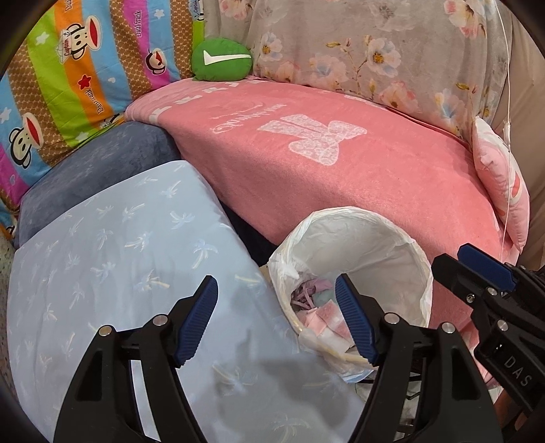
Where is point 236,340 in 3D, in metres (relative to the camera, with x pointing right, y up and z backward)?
(-0.048, -0.137, -0.213)

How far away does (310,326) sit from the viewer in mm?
349

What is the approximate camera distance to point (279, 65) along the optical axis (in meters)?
0.870

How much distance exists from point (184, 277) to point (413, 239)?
14.44 inches

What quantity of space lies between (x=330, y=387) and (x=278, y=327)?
0.098 meters

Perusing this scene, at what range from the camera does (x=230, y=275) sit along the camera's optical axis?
0.889 feet

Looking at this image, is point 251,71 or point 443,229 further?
point 251,71

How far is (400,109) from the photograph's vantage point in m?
0.699

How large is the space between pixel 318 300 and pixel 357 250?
0.129 metres

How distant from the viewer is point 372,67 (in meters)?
0.631

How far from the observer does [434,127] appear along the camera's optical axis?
2.043 feet

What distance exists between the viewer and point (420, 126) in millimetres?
623

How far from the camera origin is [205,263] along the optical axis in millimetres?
280

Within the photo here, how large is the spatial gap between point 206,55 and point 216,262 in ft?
3.792

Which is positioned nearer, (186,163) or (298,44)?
(186,163)

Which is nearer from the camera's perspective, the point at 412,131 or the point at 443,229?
the point at 443,229

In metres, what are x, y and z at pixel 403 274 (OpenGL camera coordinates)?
(0.225, -0.092, -0.316)
